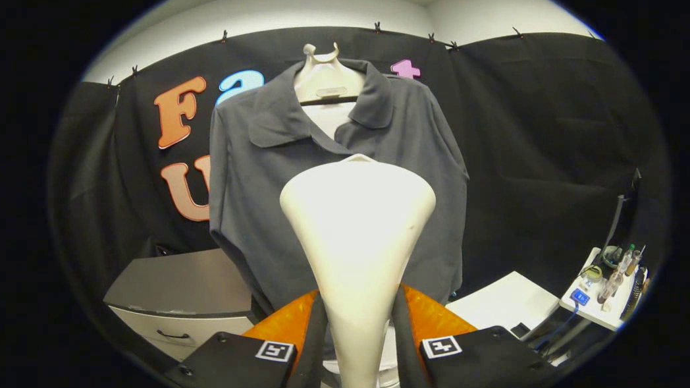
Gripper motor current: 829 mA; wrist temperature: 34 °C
Please determine whether the surface at column 417, row 278 is closer to the camera than the shirt near column 262, row 172. Return a boolean. Answer: false
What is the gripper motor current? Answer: The gripper motor current is 829 mA.
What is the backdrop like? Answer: Black fabric is clipped up along a pale wall, with colourful letters on it.
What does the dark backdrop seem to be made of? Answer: Black fabric
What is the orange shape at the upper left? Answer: It is a decorative letter F.
For this image, determine the depth of the spot near column 185, row 284. Answer: 38.4 cm
